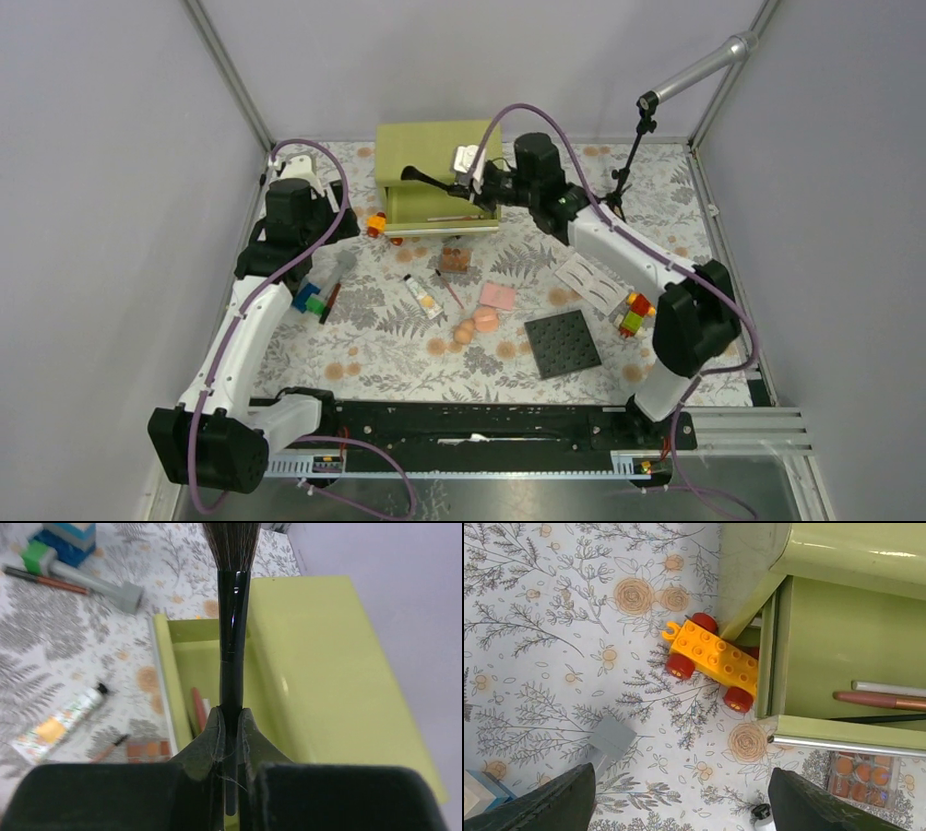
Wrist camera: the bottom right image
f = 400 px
<question>What lateral correction lines the TCP up with the orange toy car @ x=712, y=659 (centimetres)?</question>
<answer>right by 2.6</answer>
<question>Does the end effector have to travel left to line up with the white pencil @ x=919, y=692? Write 1 for yes and 0 for no.</question>
<answer>0</answer>
<question>how far ahead along the gripper direction is the grey block @ x=612, y=737
Use centimetres. Digits only.</question>
<answer>12.8</answer>
<question>whats the distance to the orange-pan palette @ x=862, y=777 from the gripper fingers
Use centimetres. Digits only.</question>
<answer>30.4</answer>
